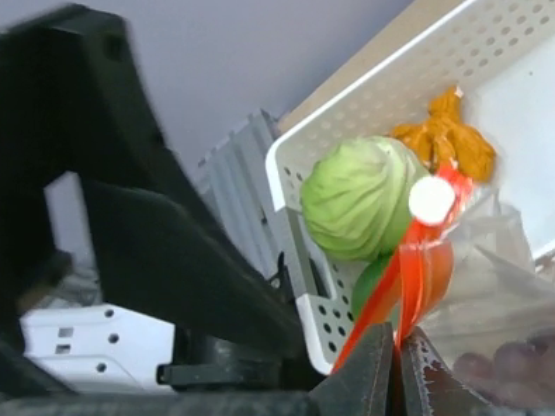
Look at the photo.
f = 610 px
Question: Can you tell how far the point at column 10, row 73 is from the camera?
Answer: Maybe 17.7cm.

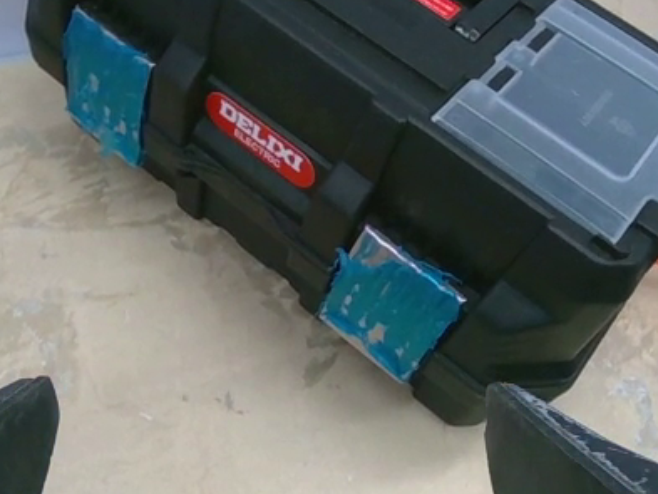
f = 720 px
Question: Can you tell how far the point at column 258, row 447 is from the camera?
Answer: Maybe 45.4cm.

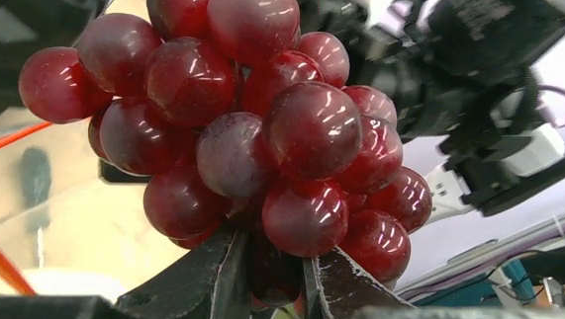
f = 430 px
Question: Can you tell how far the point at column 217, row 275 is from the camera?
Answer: Maybe 8.6cm.

